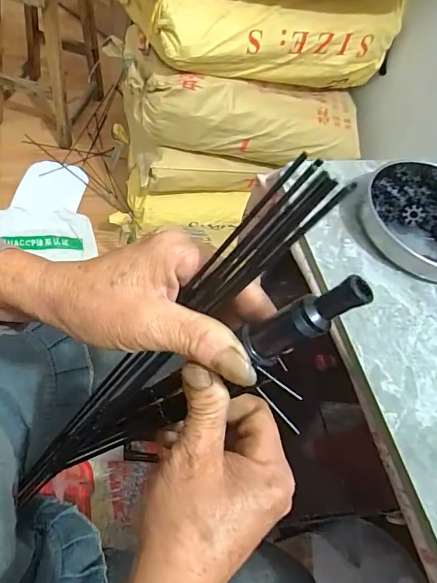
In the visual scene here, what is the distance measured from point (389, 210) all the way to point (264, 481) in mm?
342

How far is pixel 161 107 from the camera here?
1051 millimetres

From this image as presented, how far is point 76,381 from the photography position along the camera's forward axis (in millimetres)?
451

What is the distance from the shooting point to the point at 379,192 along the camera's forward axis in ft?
1.545

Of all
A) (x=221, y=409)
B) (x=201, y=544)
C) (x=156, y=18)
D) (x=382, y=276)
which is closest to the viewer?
(x=201, y=544)

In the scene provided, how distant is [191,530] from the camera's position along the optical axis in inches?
7.49

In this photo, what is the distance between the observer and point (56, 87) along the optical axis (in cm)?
142.7

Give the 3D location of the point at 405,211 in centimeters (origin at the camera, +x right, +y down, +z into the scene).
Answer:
(17.6, -7.9, 47.4)

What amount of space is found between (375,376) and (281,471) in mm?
179

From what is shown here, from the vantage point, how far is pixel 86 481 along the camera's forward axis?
903 millimetres

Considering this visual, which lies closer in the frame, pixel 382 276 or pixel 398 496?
pixel 398 496

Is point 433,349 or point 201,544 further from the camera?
point 433,349

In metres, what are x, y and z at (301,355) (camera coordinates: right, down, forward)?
(0.085, 0.077, 0.513)

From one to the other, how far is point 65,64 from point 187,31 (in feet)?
3.924

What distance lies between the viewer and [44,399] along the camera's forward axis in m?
0.438

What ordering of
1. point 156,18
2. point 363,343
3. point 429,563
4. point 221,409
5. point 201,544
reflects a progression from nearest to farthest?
point 201,544 < point 221,409 < point 429,563 < point 363,343 < point 156,18

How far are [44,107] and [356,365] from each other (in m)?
1.727

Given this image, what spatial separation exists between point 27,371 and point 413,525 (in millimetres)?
370

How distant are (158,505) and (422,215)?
40.2cm

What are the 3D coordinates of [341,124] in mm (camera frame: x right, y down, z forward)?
(303, -450, 1245)

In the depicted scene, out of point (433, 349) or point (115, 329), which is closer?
point (115, 329)

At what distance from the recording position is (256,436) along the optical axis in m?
0.226

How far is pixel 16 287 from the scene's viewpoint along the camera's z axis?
21.8 cm
